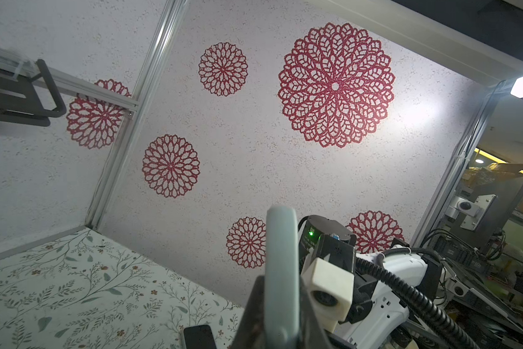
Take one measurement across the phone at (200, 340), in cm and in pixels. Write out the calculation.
Physical size ≈ 7.2 cm
Endpoints: (182, 343), (214, 339)
Apparent size = √((214 − 182)² + (343 − 339)²) = 32 px
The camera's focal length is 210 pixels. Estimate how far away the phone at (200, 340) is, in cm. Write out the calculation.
Depth = focal length × physical size ÷ apparent size = 210 × 7.2 ÷ 32 = 47.2 cm
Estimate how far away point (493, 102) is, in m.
0.640
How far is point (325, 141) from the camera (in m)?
0.704
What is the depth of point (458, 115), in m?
0.676
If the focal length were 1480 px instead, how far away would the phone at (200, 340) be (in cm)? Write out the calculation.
Depth = focal length × physical size ÷ apparent size = 1480 × 7.2 ÷ 32 = 333.0 cm
